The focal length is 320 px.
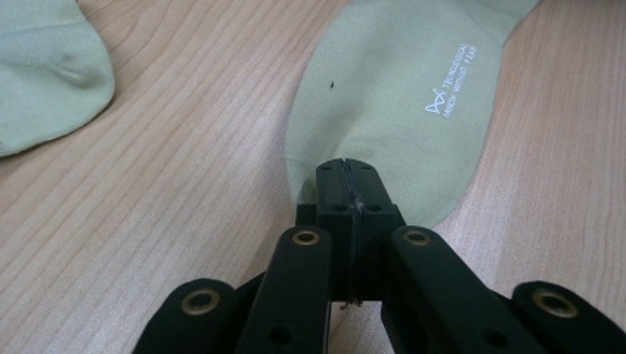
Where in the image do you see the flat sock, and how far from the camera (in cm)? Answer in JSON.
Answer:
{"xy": [384, 103], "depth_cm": 11.7}

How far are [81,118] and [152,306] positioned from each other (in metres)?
0.078

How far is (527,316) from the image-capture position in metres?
0.053

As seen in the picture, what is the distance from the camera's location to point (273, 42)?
5.74 inches

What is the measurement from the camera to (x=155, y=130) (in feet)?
0.405

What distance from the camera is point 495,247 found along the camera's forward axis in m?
0.110

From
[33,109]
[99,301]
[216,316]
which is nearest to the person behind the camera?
[216,316]

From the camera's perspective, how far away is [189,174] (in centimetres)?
11.6

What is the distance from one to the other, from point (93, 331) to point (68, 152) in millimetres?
65

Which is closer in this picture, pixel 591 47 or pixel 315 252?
pixel 315 252

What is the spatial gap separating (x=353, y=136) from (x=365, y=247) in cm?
4.5

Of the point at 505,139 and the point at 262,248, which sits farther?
the point at 505,139

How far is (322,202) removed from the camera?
0.080 m

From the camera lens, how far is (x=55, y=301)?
0.097 meters

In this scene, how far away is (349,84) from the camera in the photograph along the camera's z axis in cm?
11.6

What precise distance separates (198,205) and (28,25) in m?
0.105

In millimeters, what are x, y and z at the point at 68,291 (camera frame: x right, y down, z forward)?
(-76, 35, 98)

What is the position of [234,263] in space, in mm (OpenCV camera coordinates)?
(-26, 28, 104)
